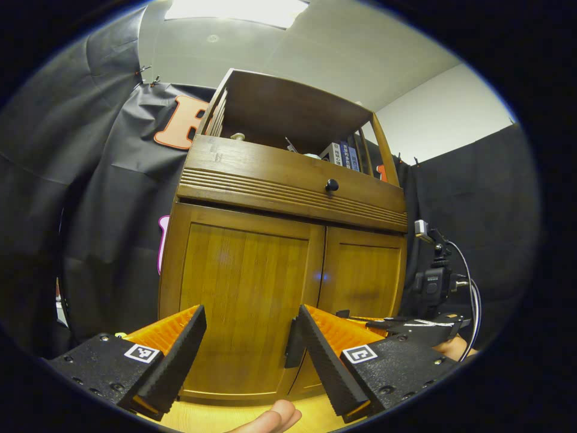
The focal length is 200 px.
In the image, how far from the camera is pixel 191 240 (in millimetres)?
253

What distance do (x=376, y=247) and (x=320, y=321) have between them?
0.320m

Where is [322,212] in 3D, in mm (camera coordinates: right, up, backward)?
(62, 8, -343)

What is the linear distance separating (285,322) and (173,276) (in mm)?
199

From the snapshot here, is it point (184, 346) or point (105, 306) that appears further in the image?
point (105, 306)

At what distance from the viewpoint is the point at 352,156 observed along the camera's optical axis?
70.6cm

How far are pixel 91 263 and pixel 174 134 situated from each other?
623 millimetres

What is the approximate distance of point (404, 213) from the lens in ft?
1.470

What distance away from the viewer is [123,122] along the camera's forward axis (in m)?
0.427

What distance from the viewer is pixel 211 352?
21.6cm

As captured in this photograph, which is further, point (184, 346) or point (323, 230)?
point (323, 230)

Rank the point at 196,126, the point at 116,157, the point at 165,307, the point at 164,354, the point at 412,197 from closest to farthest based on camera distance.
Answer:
1. the point at 164,354
2. the point at 165,307
3. the point at 116,157
4. the point at 196,126
5. the point at 412,197

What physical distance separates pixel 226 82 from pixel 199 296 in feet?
2.119

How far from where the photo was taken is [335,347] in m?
0.081

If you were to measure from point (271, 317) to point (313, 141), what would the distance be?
2.712 ft

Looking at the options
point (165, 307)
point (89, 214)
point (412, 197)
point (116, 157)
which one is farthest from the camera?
point (412, 197)

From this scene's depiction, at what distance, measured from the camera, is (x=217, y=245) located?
0.874 ft

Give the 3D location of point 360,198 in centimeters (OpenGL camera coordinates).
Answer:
(15.9, 4.5, -39.8)

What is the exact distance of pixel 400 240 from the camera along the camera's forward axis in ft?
1.395

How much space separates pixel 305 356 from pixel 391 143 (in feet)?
8.020

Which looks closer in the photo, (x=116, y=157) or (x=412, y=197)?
(x=116, y=157)

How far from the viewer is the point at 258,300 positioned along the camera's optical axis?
10.59 inches

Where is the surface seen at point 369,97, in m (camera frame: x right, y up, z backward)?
(1.222, 1.837, -2.000)
